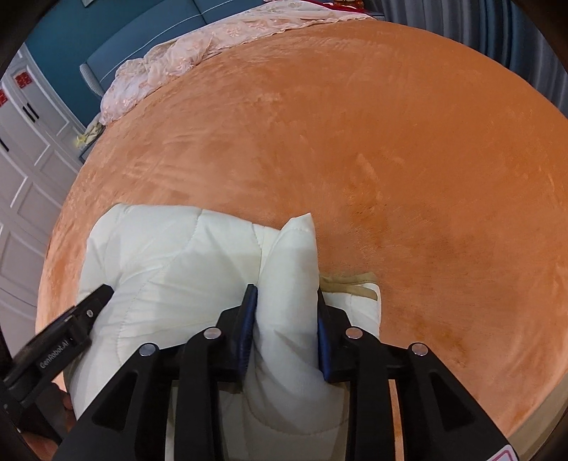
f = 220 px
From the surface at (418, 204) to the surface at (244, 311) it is 6 in.
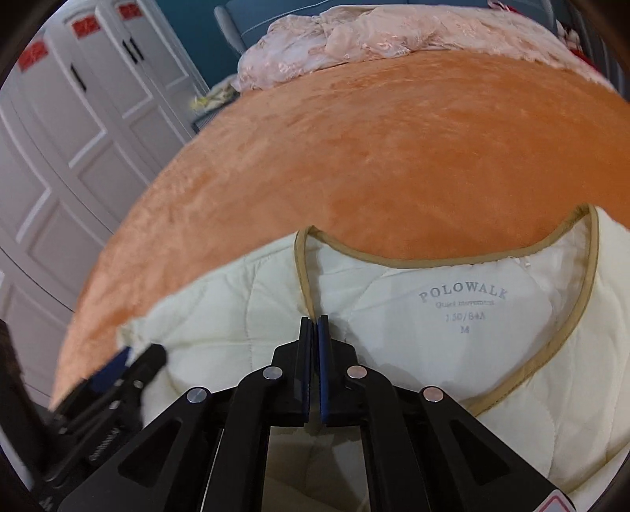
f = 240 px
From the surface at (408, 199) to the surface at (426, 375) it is 5 in.
